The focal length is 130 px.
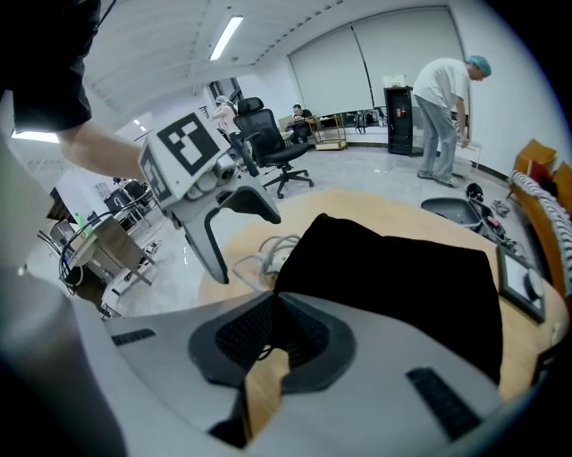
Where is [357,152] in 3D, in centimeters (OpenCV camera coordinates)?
(144.3, -139.9, 209.3)

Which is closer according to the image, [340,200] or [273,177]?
[340,200]

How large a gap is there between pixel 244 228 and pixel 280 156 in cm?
105.7

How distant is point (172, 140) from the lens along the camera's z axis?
0.296ft

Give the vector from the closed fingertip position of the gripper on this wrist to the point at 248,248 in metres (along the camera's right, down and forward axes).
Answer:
(-0.067, -0.003, 0.211)

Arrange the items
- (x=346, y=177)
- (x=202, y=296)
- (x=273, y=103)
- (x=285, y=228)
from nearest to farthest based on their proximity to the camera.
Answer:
(x=202, y=296), (x=285, y=228), (x=346, y=177), (x=273, y=103)

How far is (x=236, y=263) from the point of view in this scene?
0.953ft

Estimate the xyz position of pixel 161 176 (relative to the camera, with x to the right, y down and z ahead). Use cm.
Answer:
(-10.2, -4.5, 9.0)

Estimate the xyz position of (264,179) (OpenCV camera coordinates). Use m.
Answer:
(-0.231, -0.797, 2.156)

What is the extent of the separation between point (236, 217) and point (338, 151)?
234.3cm

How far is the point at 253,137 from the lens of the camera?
3.644 feet

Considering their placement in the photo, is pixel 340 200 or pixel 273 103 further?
pixel 273 103

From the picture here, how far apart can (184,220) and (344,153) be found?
282.2 cm

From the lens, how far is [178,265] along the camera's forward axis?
1173 mm

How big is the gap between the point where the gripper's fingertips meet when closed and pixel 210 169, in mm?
142

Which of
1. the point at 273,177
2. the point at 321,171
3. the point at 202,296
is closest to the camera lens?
the point at 202,296

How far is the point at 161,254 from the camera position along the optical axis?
4.780 ft

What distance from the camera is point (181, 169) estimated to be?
102mm

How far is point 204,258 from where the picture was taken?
0.439 ft

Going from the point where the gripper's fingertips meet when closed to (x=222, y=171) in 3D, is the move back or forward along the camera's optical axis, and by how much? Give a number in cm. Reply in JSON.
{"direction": "forward", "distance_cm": 3.6}

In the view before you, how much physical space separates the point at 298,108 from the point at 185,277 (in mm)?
3700

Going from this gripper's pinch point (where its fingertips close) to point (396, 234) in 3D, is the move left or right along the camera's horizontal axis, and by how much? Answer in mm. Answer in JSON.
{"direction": "right", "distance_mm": 228}

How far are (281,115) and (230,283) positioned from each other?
455.7cm

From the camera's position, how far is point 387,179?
1153mm

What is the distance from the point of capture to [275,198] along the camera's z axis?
1.509 metres

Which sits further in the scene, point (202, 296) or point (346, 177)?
point (346, 177)

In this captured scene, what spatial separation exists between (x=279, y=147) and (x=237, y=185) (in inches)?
66.67
